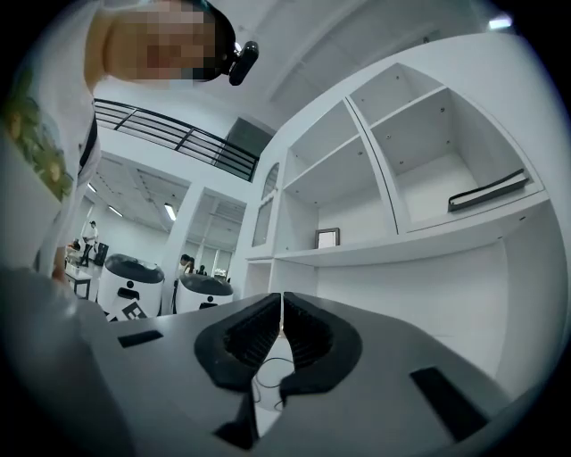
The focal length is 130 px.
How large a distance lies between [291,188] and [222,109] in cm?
403.4

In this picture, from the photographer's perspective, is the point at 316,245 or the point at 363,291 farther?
the point at 316,245

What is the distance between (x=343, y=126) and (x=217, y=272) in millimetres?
6233

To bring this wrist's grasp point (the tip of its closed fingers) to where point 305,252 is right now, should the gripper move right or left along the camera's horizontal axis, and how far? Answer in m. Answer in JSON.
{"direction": "right", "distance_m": 0.065}

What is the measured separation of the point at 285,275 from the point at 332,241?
24.9 centimetres

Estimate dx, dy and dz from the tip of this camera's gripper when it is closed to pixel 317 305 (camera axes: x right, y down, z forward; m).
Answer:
(0.029, 0.002, -0.022)

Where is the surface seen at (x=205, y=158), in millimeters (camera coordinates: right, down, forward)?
(-1572, -1353, 2288)

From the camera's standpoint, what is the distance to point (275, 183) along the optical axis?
2.329 ft

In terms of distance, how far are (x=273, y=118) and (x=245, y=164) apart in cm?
195.0

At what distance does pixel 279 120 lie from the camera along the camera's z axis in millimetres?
3412

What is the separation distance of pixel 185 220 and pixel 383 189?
2.15 meters

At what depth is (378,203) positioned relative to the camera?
458 mm

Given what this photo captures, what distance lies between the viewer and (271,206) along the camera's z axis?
66.0 cm

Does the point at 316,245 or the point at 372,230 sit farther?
the point at 316,245

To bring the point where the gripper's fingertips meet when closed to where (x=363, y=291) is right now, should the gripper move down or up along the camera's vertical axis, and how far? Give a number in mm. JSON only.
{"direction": "down", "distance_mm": 180}

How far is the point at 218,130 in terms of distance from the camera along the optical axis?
258.7 cm

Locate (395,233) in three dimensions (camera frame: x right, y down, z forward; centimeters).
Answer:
(19.4, 1.2, 19.8)

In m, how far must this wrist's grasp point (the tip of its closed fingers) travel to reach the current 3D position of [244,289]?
0.65

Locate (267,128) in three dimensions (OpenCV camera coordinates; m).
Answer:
(-0.496, -2.757, 3.272)

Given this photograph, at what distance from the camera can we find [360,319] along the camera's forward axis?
0.06 m

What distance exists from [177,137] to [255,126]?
6.936 ft

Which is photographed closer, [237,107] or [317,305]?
[317,305]

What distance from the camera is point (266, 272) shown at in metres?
0.75

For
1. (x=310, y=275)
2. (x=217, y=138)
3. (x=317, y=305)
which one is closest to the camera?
(x=317, y=305)

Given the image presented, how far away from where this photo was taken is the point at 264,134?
138.87 inches

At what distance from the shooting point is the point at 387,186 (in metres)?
0.23

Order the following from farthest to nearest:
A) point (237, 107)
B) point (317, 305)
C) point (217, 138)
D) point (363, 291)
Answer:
point (237, 107), point (217, 138), point (363, 291), point (317, 305)
